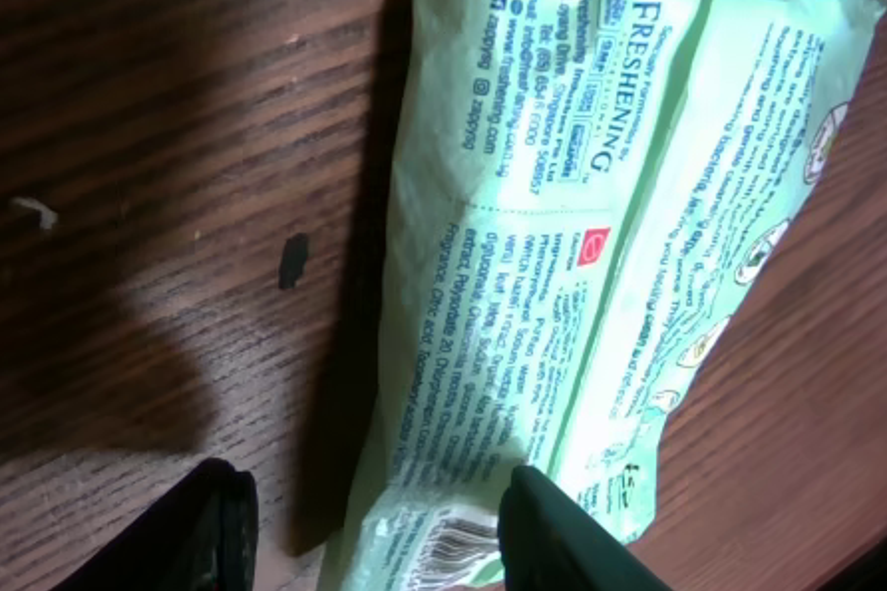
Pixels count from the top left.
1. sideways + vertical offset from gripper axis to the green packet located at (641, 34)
right 3.2 cm and up 6.4 cm
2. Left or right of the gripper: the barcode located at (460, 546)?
right
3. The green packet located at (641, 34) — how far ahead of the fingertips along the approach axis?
0.7 cm
